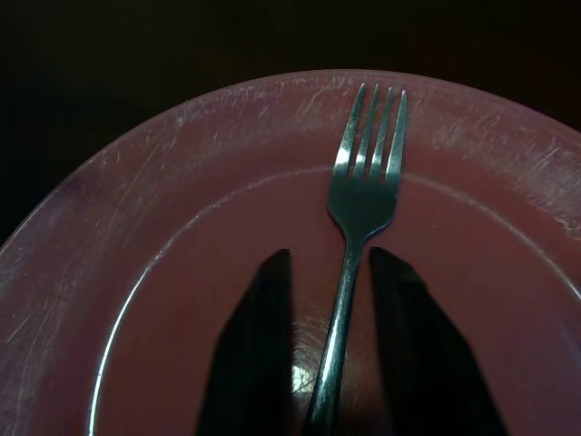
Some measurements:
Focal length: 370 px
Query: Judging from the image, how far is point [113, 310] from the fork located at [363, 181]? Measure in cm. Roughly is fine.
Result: I'd say 9 cm.
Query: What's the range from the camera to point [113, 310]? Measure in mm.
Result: Approximately 105 mm.
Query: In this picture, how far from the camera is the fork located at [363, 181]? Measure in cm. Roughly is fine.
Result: The depth is 12 cm.
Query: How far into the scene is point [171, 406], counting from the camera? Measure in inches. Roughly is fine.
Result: Looks like 4 in.
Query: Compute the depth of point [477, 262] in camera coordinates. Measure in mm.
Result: The depth is 111 mm.
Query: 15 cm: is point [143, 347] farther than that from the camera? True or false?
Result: false
